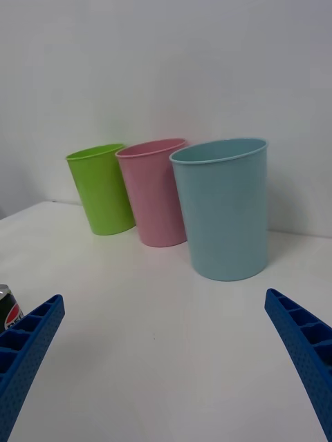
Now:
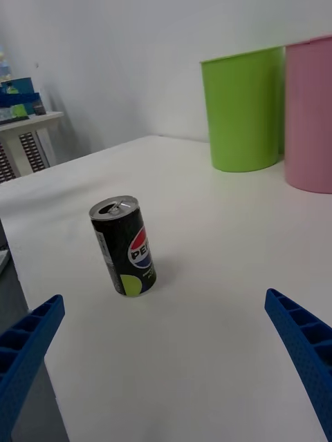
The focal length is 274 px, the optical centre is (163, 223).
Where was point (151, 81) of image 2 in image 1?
[38, 156]
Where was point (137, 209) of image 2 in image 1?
[8, 294]
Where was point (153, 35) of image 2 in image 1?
[33, 122]
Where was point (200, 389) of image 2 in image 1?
[54, 405]
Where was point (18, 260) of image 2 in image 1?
out of view
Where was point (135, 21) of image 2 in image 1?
[16, 110]
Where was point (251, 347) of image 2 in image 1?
[90, 370]
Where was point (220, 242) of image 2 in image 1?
[84, 299]
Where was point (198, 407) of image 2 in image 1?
[51, 417]
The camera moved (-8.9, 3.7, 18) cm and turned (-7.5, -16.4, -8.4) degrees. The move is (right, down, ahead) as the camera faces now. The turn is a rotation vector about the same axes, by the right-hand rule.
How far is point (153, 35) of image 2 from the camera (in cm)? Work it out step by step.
Same point in image 1: (33, 122)
Lens distortion: too large to triangulate
Depth by eye ~ 83.4 cm
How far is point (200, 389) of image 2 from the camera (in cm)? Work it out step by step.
Same point in image 1: (54, 405)
Lens distortion: too large to triangulate
Depth by eye ~ 20.7 cm
